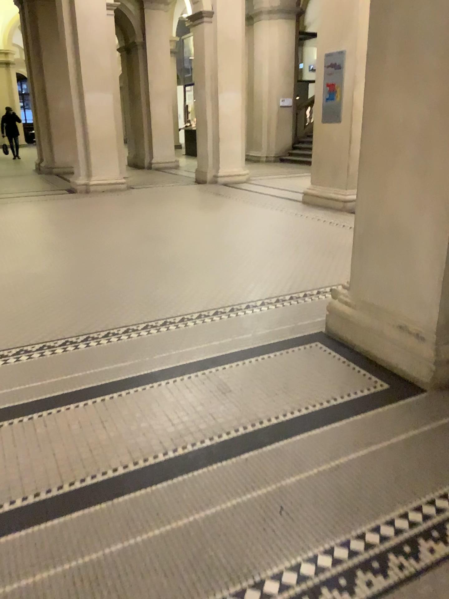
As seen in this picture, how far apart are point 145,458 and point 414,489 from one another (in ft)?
3.26

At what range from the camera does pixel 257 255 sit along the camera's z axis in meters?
4.77

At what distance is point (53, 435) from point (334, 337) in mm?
1695

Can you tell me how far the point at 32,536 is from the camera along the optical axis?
1574 millimetres

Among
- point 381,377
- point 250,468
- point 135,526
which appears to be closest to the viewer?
point 135,526

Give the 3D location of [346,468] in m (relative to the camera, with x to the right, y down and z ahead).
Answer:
(0.46, 0.66, 1.87)

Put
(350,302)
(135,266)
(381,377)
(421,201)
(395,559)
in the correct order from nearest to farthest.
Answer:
(395,559), (421,201), (381,377), (350,302), (135,266)

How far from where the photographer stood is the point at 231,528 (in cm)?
159

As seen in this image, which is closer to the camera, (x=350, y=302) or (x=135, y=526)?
(x=135, y=526)

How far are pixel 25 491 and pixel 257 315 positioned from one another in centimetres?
192

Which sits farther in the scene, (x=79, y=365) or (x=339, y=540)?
(x=79, y=365)

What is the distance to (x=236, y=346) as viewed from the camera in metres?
2.92

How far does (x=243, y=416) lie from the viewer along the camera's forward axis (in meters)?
2.21

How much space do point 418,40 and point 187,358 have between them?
75.2 inches

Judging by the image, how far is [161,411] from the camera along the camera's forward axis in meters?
2.25

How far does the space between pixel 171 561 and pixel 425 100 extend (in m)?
2.09

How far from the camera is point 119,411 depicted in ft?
7.38

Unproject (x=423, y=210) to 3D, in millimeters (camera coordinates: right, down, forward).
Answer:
(937, -386, 2334)

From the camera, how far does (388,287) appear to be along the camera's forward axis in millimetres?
2623

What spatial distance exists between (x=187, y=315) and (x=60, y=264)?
1740 millimetres

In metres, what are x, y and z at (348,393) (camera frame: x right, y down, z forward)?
(0.60, 0.48, 2.40)

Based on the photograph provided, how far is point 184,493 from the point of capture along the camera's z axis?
1745 millimetres
